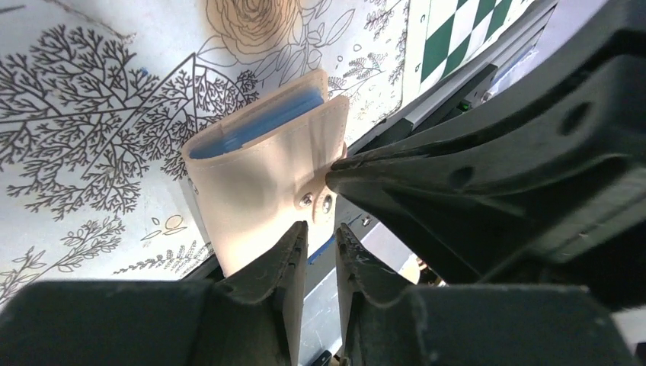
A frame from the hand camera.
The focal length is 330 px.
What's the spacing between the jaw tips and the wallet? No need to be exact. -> about 4 centimeters
